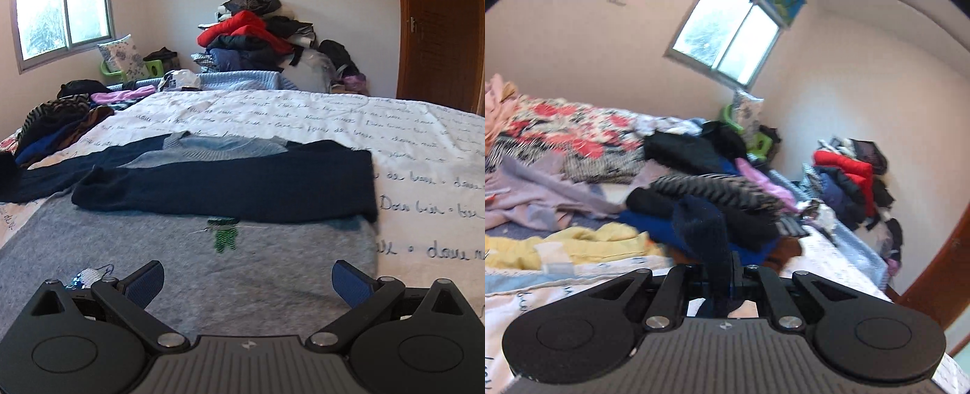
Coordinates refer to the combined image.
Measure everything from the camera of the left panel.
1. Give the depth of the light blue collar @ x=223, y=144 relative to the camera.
39.2cm
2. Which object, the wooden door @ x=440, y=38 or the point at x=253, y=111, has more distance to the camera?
The wooden door @ x=440, y=38
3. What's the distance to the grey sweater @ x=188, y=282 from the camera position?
19.8cm
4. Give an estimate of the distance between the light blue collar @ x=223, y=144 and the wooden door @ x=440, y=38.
246.5cm
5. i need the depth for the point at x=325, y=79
180.1cm
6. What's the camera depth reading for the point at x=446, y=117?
47.1cm
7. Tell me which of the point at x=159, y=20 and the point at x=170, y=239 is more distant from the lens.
The point at x=159, y=20
